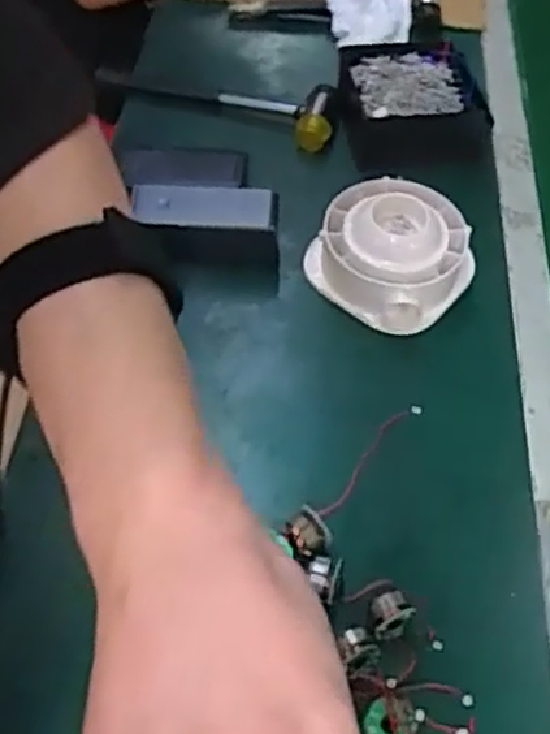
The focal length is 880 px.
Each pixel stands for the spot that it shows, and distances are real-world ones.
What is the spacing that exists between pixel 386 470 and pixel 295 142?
1.182ft

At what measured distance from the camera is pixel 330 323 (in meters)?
0.776

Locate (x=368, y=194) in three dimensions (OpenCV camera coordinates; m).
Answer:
(0.087, -0.160, 0.785)

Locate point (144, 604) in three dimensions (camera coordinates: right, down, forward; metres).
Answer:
(-0.033, 0.062, 0.255)

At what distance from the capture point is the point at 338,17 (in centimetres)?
97.8

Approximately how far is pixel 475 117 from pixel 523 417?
1.032 ft

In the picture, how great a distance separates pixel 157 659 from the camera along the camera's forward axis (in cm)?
24.5

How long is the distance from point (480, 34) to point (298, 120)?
0.290 meters

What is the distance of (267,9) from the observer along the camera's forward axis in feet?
3.281

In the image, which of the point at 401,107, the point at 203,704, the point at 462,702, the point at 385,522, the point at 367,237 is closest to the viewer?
the point at 203,704

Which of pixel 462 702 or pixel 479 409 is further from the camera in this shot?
pixel 479 409

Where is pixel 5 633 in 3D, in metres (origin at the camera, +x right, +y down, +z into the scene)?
(-0.163, 0.161, 0.604)

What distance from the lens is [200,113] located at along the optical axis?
89.6cm

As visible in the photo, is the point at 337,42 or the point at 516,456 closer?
the point at 516,456

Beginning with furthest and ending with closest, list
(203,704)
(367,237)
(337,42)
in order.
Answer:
1. (337,42)
2. (367,237)
3. (203,704)

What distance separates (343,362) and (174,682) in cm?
53.8

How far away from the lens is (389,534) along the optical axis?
660mm

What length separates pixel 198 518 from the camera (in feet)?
0.873

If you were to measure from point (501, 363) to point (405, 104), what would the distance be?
0.279 metres

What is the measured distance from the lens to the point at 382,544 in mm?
655

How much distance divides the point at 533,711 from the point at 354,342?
1.050 ft

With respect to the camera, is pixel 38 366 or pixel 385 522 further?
pixel 385 522

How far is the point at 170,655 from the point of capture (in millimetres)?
243
